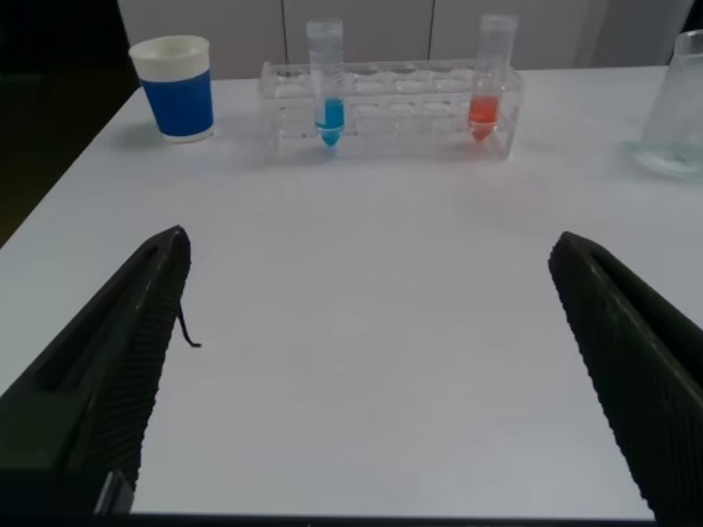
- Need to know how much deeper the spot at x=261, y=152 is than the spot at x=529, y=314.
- 16.6 centimetres
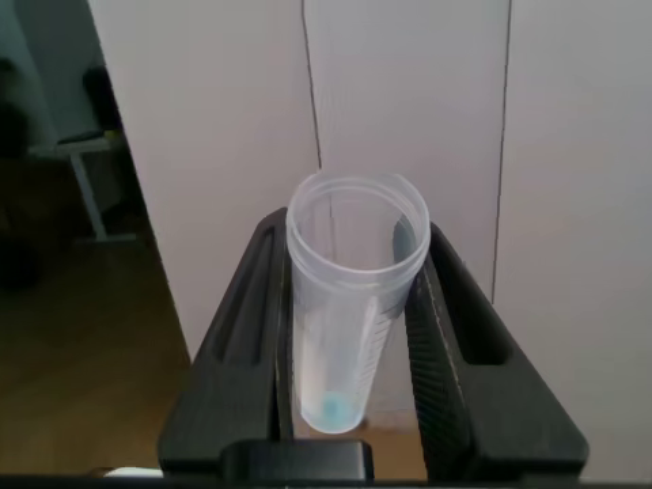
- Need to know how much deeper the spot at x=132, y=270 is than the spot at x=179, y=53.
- 186.3 centimetres
